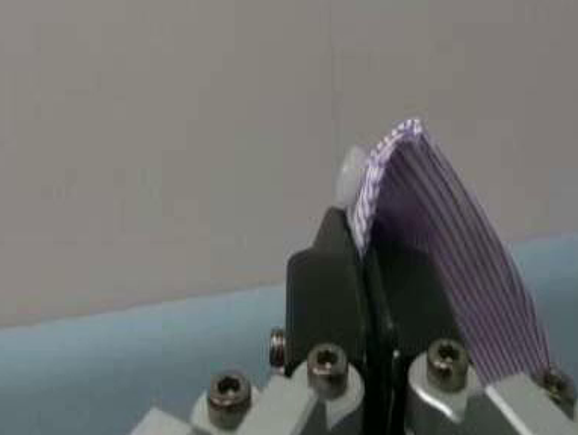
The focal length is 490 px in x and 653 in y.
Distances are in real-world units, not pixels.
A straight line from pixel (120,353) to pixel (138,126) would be 8.3 inches long.
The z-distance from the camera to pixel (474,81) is 26.6 inches.
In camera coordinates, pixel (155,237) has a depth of 24.6 inches.
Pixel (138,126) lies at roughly 24.4 inches from the camera.
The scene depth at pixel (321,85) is 25.5 inches.
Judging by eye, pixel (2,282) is 23.8 inches from the camera.
